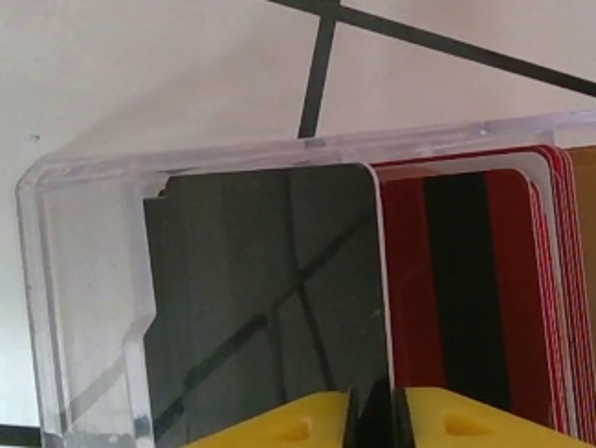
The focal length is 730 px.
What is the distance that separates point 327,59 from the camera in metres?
0.16

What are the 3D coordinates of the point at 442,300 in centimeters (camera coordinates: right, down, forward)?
(2.4, 1.2, 11.7)

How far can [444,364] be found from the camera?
118mm

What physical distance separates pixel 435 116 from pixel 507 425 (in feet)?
0.34

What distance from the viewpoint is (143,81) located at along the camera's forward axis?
0.15m

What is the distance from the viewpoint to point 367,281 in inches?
3.56

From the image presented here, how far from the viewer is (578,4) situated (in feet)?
0.60

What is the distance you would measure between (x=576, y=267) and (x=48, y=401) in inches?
4.10

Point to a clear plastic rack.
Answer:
[79, 265]

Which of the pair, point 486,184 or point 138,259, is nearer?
point 486,184

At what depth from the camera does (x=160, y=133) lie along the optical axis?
154 mm

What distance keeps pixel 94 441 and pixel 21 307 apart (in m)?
0.03

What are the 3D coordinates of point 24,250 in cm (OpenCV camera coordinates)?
(-5.3, 0.5, 14.8)

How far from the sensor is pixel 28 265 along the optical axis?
14.8cm

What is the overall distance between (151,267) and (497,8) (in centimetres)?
10.5

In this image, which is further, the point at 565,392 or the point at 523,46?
the point at 523,46

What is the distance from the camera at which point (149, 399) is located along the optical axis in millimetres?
151

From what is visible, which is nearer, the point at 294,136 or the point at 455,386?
the point at 455,386

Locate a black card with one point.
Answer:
[263, 283]
